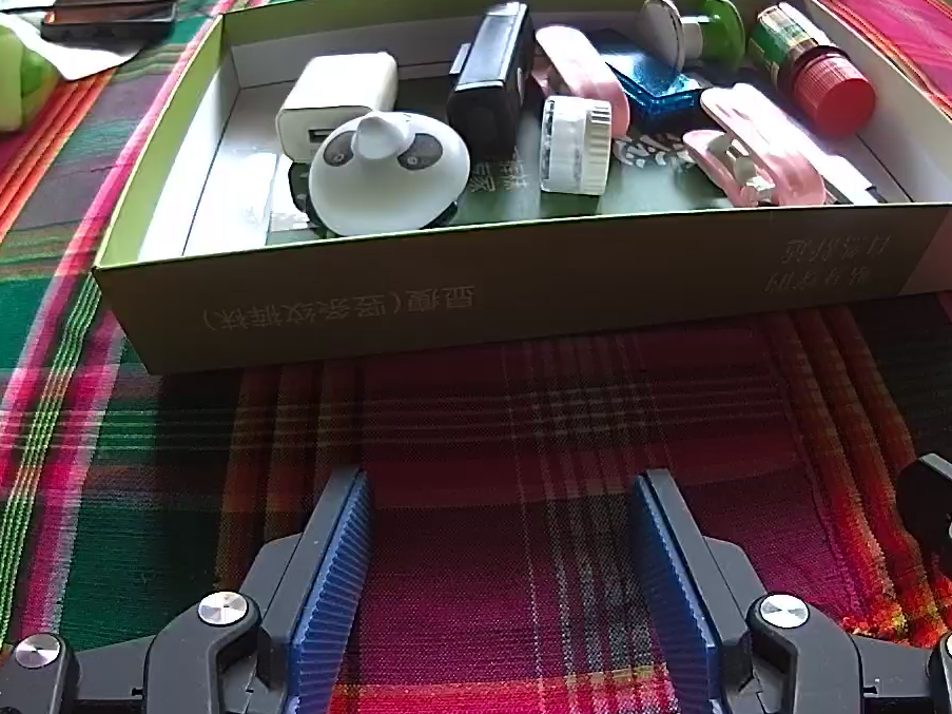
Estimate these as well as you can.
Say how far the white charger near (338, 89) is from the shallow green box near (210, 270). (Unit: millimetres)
95
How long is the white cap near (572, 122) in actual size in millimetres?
27
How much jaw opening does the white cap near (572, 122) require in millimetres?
19
